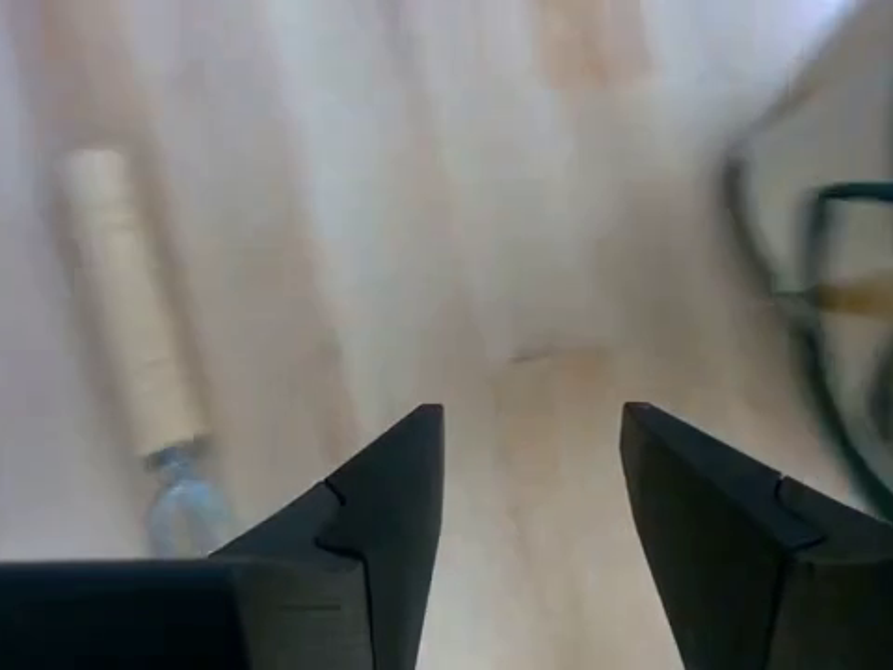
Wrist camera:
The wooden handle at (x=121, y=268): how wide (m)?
Roughly 0.019 m
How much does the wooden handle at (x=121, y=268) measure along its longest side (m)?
Roughly 0.096 m
